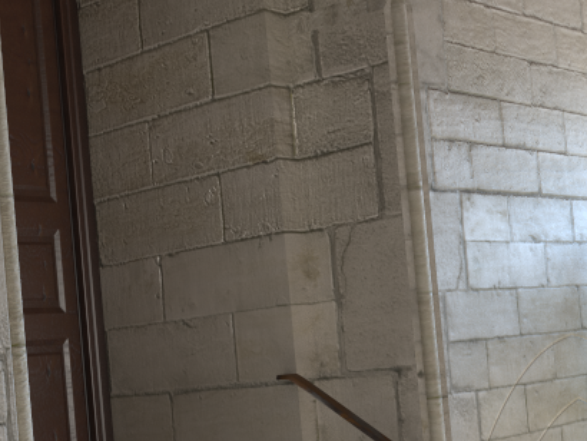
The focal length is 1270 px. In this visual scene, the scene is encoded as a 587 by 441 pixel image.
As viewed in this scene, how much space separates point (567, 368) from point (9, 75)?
1892mm

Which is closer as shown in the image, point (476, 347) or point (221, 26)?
point (476, 347)

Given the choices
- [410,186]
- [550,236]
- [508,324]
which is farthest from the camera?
[550,236]

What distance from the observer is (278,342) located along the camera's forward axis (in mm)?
3477

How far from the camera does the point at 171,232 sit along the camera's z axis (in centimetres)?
376

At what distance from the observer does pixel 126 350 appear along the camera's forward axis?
3.88 meters

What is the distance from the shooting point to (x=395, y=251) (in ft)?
10.9

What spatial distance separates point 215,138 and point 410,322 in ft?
2.65

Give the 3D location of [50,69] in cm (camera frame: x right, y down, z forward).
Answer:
(-75, -47, 398)

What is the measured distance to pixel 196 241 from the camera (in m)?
3.69

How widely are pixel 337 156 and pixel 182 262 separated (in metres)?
0.59

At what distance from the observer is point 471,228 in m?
3.47

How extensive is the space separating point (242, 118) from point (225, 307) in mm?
535

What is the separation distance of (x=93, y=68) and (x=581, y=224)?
5.23 feet

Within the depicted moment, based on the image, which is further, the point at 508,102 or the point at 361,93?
the point at 508,102

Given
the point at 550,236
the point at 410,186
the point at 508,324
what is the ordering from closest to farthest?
1. the point at 410,186
2. the point at 508,324
3. the point at 550,236

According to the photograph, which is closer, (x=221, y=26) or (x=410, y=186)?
(x=410, y=186)

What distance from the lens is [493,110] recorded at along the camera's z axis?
11.9 feet

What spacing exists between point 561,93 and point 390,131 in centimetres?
84

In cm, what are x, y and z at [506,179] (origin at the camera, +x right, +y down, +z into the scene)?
(61, -11, 364)

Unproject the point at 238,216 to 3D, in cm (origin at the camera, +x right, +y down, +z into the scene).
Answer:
(-16, -1, 359)

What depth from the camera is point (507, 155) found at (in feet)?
12.0

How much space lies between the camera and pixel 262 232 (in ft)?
11.6
